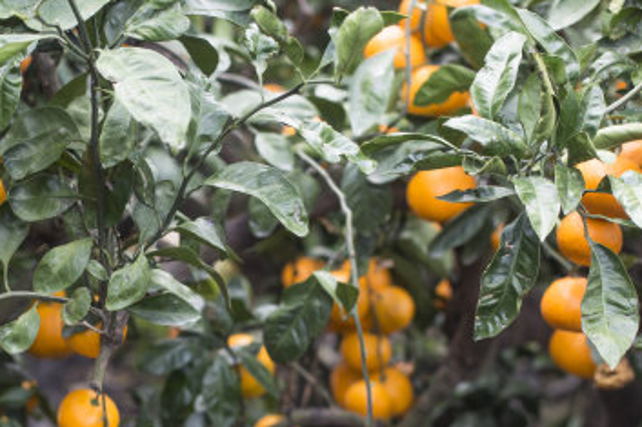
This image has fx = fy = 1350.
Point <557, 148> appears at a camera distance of 933 millimeters.
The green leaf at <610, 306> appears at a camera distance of 919 millimeters.
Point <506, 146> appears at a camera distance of 917 millimeters.
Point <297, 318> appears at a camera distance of 1180 millimeters.
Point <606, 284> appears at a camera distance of 925 millimeters.
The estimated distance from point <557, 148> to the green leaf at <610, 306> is 115 millimeters.
